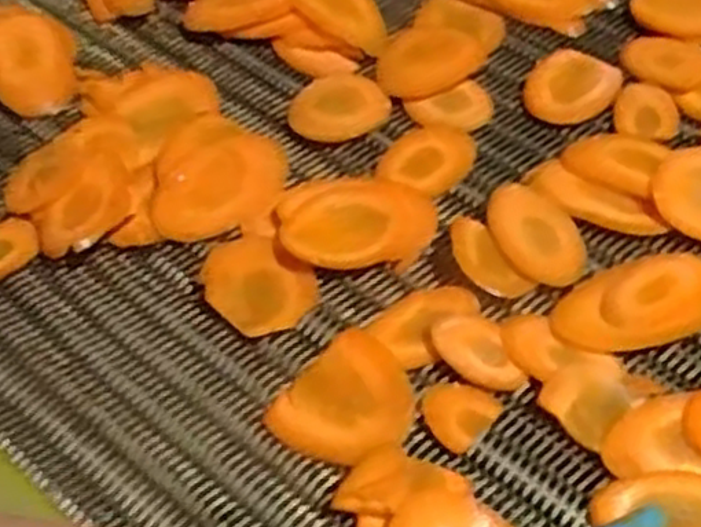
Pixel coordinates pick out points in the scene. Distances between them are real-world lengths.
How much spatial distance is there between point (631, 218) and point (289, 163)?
0.187m

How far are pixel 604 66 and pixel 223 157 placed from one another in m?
0.228

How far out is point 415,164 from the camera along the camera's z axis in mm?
522

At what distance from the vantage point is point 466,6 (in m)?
0.607

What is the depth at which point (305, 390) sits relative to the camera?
0.446 m

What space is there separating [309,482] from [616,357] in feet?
0.495

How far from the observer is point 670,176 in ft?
1.623

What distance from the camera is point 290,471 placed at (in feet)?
1.397

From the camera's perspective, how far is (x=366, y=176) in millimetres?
520

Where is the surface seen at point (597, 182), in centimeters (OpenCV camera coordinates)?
(13.0, -4.3, 50.4)

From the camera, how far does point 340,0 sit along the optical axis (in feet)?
1.992

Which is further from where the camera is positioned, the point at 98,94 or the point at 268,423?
the point at 98,94

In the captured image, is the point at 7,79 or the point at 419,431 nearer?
the point at 419,431

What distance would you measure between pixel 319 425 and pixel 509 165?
0.186m

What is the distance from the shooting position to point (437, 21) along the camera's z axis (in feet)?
1.956

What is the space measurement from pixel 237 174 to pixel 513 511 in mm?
243

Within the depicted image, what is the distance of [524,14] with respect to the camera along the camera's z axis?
60.3 cm

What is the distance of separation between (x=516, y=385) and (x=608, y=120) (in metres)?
0.184

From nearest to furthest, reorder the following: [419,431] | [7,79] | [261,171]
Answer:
[419,431] < [261,171] < [7,79]

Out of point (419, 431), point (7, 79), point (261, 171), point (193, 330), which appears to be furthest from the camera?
point (7, 79)

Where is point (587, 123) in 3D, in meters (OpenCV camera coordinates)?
(0.133, -0.078, 0.541)

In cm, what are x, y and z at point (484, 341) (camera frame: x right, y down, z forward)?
(6.3, 3.7, 44.6)

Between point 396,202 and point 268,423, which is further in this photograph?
point 396,202
